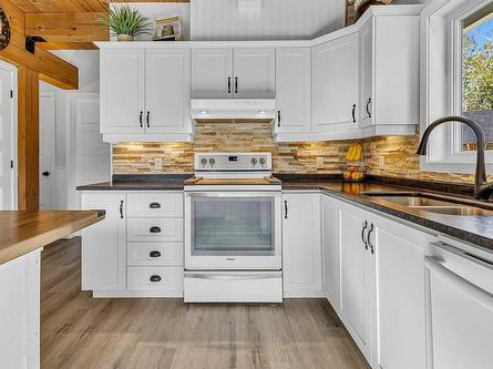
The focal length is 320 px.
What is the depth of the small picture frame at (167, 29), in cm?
311.5
